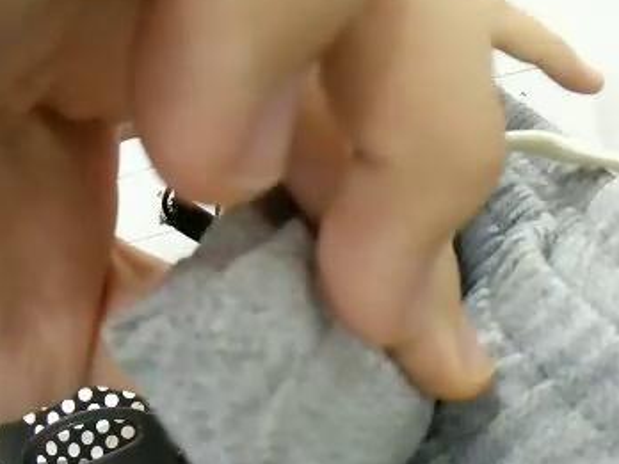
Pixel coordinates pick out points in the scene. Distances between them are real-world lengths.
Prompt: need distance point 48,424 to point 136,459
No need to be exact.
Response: 18 centimetres

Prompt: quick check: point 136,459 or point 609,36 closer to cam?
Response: point 136,459

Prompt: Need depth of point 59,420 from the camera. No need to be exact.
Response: 56 centimetres

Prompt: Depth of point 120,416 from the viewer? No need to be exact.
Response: 61 centimetres

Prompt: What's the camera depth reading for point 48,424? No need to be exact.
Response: 56 centimetres

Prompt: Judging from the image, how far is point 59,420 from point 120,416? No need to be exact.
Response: 7 centimetres

